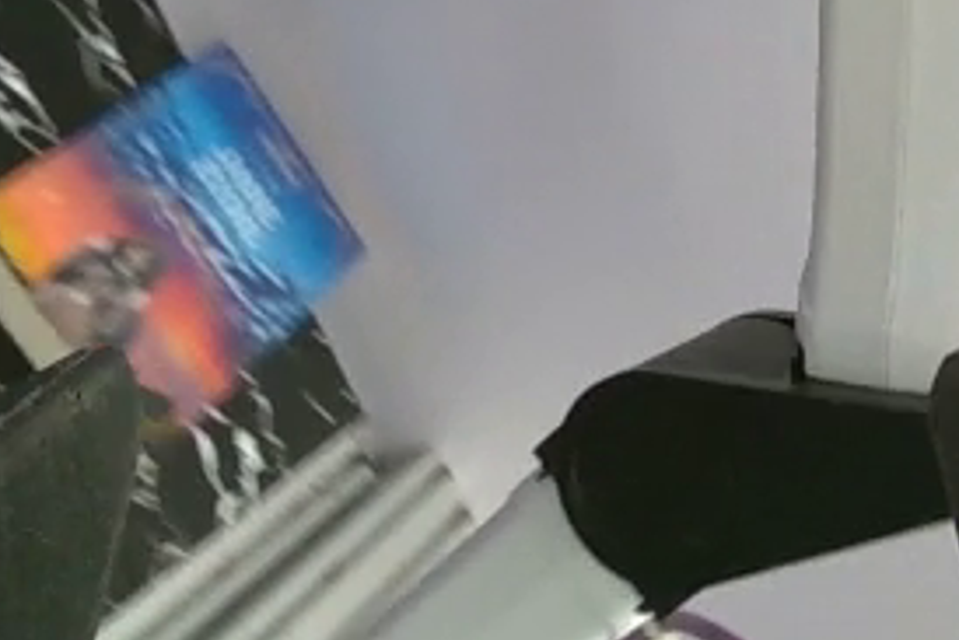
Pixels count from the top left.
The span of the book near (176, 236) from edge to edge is 14.5 cm.
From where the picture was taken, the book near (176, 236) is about 70.1 cm away.
